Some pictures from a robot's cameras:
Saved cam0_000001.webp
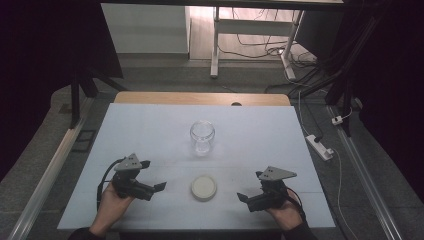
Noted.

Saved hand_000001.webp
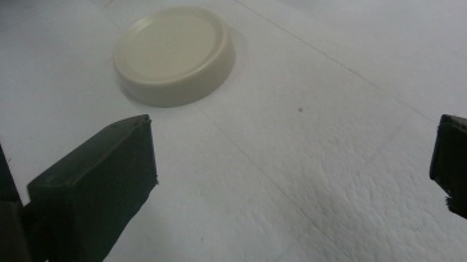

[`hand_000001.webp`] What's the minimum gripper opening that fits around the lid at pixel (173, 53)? 0.076 metres.
